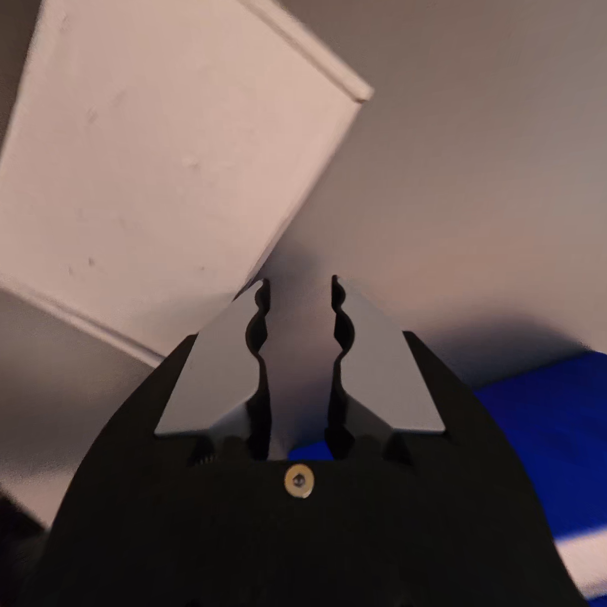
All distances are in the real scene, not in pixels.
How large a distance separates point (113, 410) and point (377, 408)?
226 millimetres

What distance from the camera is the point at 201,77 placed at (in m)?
0.136

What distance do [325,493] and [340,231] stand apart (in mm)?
146

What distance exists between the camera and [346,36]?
0.443 feet

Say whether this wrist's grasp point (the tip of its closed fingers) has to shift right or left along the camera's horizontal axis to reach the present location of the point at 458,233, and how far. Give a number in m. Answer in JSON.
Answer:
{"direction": "right", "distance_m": 0.105}

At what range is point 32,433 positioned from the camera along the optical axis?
0.207 meters

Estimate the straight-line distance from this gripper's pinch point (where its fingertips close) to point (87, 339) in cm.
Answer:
16.1

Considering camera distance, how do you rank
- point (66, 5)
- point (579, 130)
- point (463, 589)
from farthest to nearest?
1. point (579, 130)
2. point (66, 5)
3. point (463, 589)

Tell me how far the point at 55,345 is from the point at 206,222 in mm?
145

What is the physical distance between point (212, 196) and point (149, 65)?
0.068 m

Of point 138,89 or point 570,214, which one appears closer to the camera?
point 138,89

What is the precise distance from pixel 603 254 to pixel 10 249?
397 millimetres

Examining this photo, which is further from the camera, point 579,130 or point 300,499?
point 579,130

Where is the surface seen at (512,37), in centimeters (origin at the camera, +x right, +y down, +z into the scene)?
(11.4, -14.5, 13.8)

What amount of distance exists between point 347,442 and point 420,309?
12.1cm

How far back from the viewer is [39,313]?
17.5 centimetres

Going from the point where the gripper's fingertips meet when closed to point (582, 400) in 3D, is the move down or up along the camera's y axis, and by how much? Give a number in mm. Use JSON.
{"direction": "down", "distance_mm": 77}

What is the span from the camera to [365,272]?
177 millimetres

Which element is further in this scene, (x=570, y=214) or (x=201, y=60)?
(x=570, y=214)

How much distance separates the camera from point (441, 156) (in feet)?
0.510

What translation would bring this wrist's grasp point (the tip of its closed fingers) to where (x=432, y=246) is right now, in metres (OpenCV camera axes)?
(0.089, -0.026, 0.020)

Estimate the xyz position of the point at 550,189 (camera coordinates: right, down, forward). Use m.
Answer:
(0.159, -0.073, 0.164)

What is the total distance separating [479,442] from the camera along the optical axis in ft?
0.198

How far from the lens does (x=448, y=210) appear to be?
166mm

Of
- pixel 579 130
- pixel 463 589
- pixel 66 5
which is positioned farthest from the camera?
pixel 579 130

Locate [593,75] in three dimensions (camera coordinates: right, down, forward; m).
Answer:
(0.166, -0.130, 0.146)

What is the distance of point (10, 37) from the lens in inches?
5.06
